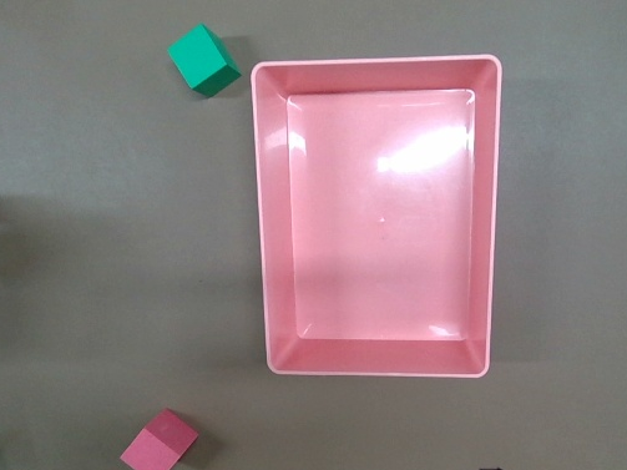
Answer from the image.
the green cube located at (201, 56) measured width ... 55 mm
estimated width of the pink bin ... 244 mm
